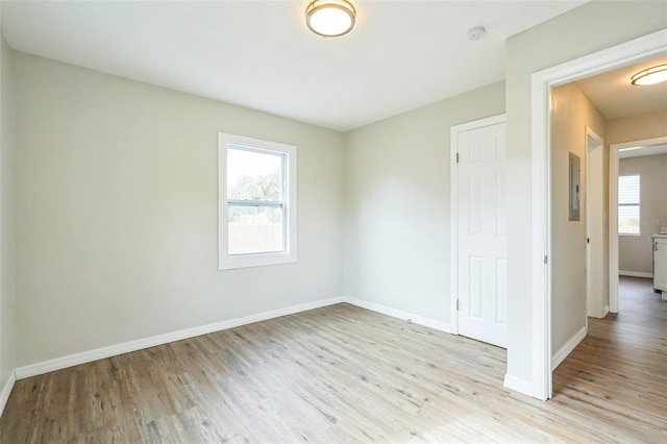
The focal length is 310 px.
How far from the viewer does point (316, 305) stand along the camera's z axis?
4.49m

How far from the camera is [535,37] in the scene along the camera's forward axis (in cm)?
219

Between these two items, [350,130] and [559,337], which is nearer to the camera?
[559,337]

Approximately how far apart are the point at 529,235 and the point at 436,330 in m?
1.79

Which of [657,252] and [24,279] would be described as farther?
[657,252]

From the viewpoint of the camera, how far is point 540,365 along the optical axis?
214 centimetres

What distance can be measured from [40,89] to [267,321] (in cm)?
316

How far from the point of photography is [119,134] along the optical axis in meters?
2.95

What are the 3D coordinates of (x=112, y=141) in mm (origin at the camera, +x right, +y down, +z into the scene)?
(-2099, -766, 2910)

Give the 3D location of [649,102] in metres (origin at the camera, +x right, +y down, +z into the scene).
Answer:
(3.61, -1.36, 3.50)

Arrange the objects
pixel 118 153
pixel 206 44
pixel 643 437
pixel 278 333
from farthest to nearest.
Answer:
pixel 278 333 > pixel 118 153 > pixel 206 44 > pixel 643 437

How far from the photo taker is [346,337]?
3361 mm

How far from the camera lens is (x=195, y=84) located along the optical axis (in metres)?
3.14

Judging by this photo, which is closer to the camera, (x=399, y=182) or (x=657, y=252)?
(x=399, y=182)

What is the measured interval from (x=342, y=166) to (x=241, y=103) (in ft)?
5.88

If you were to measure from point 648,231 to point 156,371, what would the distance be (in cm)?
903

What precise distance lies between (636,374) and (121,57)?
4978 millimetres

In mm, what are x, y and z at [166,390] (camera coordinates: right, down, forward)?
(-1259, 1267, 2311)

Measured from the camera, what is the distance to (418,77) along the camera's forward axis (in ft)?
9.81

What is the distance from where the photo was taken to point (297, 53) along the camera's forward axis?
2549 millimetres

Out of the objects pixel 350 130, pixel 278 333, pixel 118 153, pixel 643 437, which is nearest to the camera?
pixel 643 437

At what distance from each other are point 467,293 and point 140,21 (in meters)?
3.73

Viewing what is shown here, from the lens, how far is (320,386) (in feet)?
7.75
